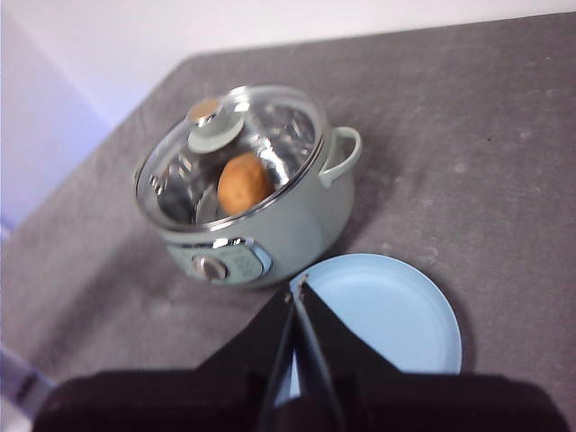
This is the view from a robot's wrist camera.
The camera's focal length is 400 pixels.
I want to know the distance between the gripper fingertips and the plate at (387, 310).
308 mm
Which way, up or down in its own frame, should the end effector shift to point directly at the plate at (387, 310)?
down
